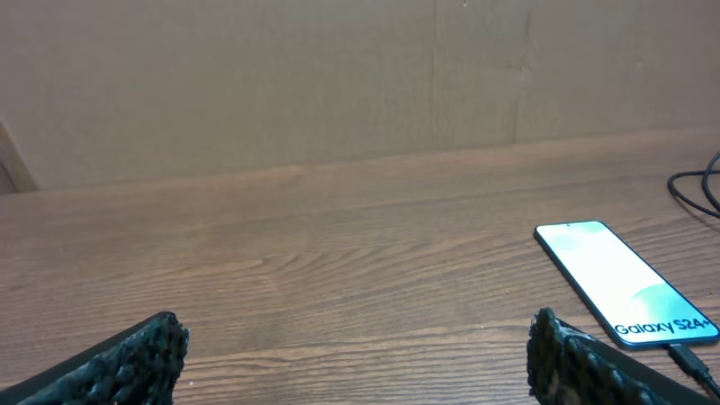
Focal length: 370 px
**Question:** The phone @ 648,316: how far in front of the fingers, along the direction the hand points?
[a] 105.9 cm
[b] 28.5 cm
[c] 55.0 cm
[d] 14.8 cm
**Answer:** [d]

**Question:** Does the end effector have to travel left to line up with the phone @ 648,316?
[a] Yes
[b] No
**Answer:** [b]

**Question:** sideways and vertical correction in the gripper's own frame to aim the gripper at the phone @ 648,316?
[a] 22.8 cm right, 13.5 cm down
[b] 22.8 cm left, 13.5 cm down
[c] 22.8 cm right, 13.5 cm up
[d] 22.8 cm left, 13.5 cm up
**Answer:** [a]

